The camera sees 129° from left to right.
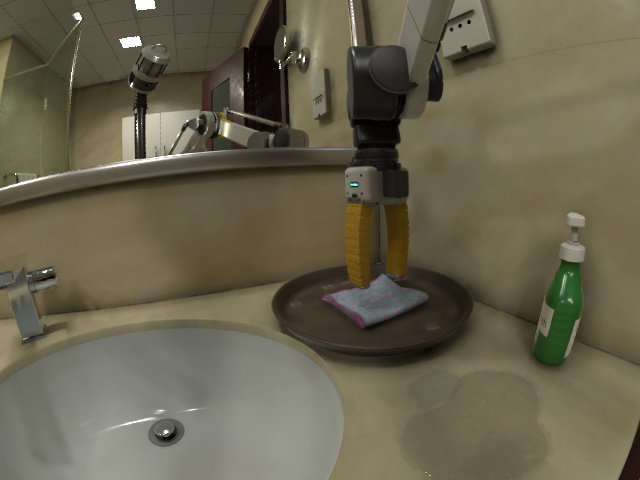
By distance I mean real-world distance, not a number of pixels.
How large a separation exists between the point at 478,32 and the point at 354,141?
265mm

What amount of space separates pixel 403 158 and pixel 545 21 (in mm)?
380

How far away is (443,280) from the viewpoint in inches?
18.56

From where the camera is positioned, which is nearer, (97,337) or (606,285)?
(606,285)

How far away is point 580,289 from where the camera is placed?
20.6cm

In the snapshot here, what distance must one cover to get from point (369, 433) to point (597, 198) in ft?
1.16

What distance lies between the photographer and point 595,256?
0.743 feet

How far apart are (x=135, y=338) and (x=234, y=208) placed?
0.981 feet

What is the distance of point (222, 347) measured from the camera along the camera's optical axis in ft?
1.38

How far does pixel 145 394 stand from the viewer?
38.9 cm

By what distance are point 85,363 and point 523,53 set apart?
82.3 cm

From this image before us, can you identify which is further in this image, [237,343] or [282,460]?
[237,343]

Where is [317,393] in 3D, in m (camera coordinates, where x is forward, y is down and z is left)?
(0.326, 0.196, 0.003)

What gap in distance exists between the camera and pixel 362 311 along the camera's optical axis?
0.38 m

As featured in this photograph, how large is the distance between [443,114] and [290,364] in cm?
47.0

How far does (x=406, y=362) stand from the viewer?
0.29 meters

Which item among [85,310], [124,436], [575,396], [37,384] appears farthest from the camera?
[85,310]

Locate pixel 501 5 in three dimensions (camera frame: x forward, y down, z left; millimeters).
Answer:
(254, -347, -268)

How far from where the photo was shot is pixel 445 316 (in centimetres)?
37.3

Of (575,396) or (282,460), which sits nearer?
(575,396)

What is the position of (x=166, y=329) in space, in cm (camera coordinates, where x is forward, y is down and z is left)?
(40.9, 14.9, 25.5)

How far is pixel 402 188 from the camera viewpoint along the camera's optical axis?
360 mm

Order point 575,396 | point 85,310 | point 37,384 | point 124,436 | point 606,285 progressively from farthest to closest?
1. point 85,310
2. point 124,436
3. point 37,384
4. point 606,285
5. point 575,396
